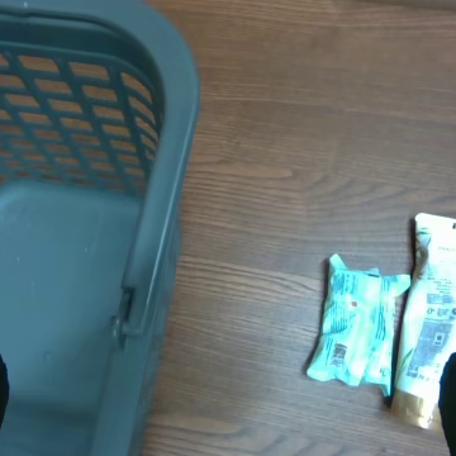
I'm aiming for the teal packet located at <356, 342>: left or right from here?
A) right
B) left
A
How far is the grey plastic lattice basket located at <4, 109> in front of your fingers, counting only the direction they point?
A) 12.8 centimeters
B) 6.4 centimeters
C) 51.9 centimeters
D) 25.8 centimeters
D
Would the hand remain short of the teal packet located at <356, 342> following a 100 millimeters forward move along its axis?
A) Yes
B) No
A
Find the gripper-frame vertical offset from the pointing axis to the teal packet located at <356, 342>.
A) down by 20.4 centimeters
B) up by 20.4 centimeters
A
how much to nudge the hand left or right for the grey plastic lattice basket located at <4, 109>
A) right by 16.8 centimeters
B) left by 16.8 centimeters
B
